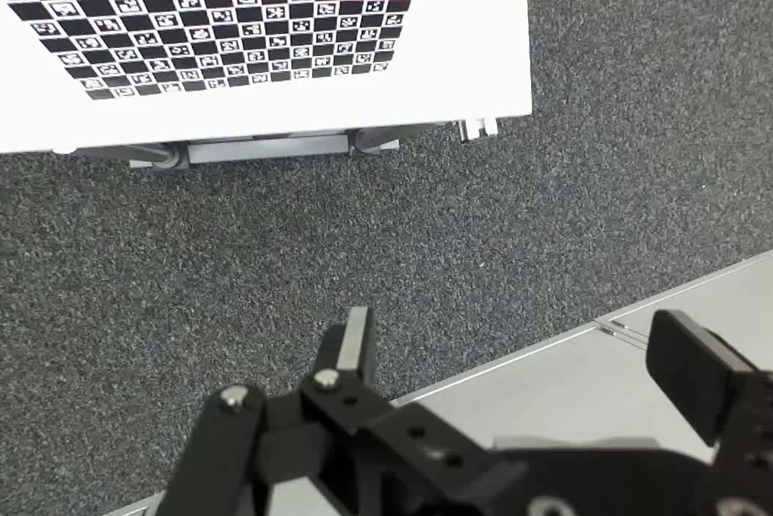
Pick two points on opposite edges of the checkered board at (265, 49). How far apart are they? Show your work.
Physical size ≈ 28.2 cm
Edges: (48, 49), (394, 49)
Apparent size = 394 - 48 = 346 px
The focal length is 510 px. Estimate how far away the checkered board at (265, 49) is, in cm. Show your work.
Distance from the camera = focal length * physical size / apparent size = 510 * 28.2 / 346 = 41.6 cm
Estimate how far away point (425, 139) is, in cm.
130.0
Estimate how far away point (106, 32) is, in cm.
37.6
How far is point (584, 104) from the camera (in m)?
1.390
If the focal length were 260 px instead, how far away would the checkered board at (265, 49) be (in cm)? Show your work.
Distance from the camera = focal length * physical size / apparent size = 260 * 28.2 / 346 = 21.2 cm
